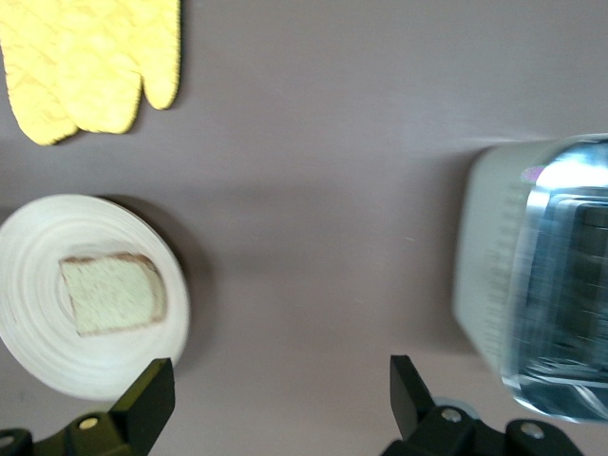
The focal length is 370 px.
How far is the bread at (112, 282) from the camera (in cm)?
55.0
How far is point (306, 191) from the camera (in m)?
0.49
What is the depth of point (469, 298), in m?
0.42
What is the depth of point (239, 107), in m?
0.48
